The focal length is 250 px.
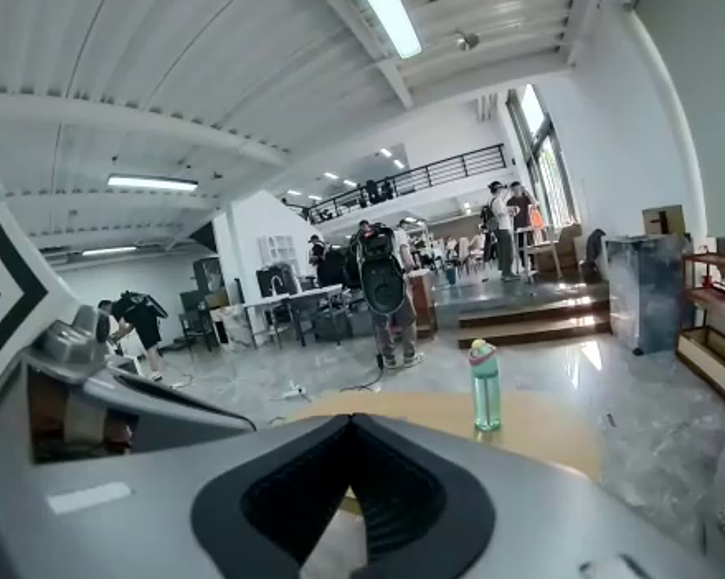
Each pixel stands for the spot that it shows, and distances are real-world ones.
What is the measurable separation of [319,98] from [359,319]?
2801 mm

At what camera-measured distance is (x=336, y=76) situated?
194.0 cm

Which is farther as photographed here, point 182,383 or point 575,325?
point 182,383

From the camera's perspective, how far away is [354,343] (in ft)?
10.501

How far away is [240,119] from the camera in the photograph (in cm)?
221.0

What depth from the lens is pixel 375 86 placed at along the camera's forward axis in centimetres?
220.1

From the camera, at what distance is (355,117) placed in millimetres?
2695

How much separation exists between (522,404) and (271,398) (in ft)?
6.723

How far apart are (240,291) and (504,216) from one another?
481.3 centimetres

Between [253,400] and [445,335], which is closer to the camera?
[253,400]

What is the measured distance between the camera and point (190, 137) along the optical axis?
1977 millimetres

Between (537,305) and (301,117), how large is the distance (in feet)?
10.843

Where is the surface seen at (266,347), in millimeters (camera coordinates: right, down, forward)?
(-1576, 957, 3875)

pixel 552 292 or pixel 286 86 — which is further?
pixel 552 292

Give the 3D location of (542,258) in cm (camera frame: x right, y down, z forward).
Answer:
(263.0, -45.8, 318.9)

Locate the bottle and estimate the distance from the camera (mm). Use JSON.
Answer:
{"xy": [483, 385], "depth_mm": 602}

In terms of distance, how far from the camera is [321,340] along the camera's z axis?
366.9 cm

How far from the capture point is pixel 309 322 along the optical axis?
3.931 meters
